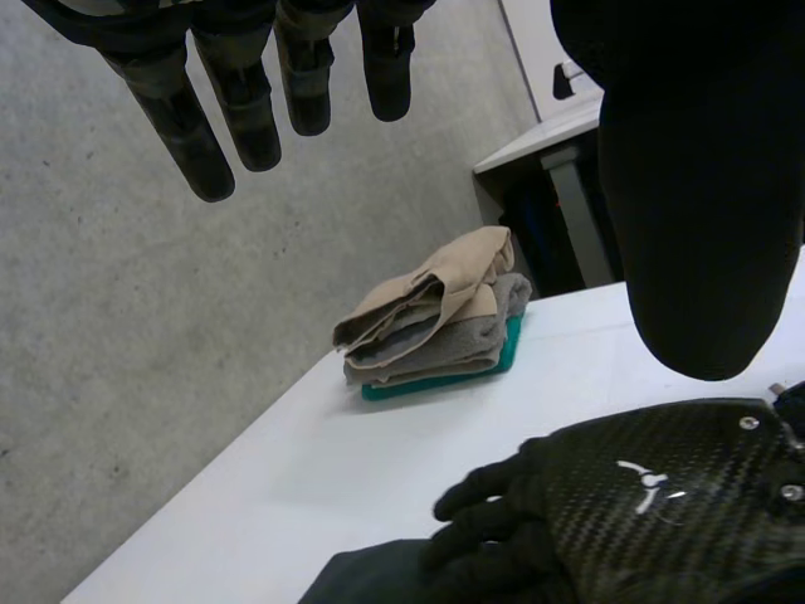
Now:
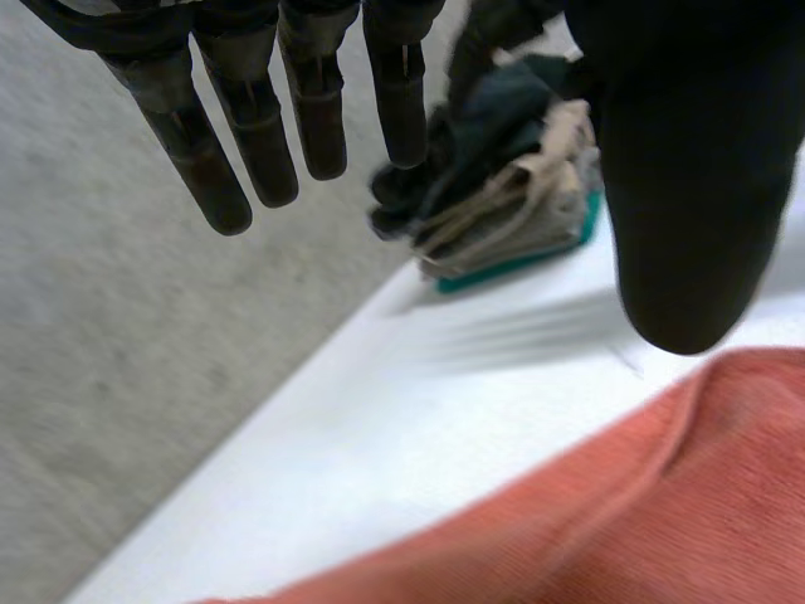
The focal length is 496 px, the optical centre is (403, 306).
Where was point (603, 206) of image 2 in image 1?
[522, 330]
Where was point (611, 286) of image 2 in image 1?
[527, 424]
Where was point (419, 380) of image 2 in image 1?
[338, 503]
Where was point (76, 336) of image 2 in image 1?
out of view
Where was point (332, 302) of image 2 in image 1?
[252, 390]
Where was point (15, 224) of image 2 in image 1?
out of view
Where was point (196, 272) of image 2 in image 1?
[109, 358]
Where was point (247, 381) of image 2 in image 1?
[150, 478]
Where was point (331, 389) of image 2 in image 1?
[244, 497]
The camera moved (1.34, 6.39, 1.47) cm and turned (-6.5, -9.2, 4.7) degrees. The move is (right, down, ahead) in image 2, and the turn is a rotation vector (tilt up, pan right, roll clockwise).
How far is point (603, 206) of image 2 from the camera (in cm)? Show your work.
Same point in image 1: (522, 330)
Lens distortion: small
Corrected for the turn = (522, 330) rotated by (6.5, 9.2, -4.7) degrees = (610, 260)
Shift in y = 260 - 206 = 54 px
Pixels from centre = 260 - 306 = -46 px
Depth = (focal length × move down - pixels from centre × move ahead) / shift = (496 × 6.39 - (-46) × 1.47) / 54 = (3169.44 - (-67.62)) / 54 = 3237.06 / 54 = 59.9 cm
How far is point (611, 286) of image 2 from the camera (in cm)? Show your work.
Same point in image 1: (527, 424)
Lens distortion: small
Corrected for the turn = (527, 424) rotated by (6.5, 9.2, -4.7) degrees = (620, 357)
Shift in y = 357 - 286 = 71 px
Pixels from centre = 357 - 306 = 51 px
Depth = (focal length × move down - pixels from centre × move ahead) / shift = (496 × 6.39 - 51 × 1.47) / 71 = (3169.44 - 74.97) / 71 = 3094.47 / 71 = 43.6 cm
